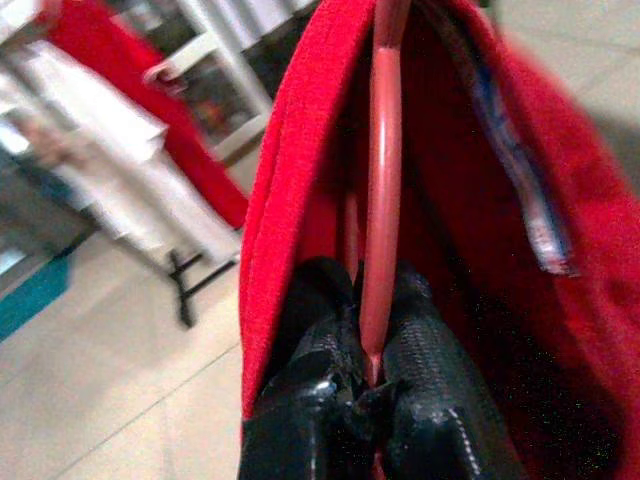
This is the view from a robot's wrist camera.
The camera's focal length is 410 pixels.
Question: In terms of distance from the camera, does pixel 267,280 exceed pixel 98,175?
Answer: No

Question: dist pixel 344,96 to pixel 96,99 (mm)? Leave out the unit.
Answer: 941

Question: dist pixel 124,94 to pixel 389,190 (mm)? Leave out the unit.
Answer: 955

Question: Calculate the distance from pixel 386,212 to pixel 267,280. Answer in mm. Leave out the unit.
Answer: 23

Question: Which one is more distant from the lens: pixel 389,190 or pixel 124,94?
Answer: pixel 124,94

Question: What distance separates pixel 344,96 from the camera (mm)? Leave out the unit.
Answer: 70

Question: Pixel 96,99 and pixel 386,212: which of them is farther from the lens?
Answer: pixel 96,99

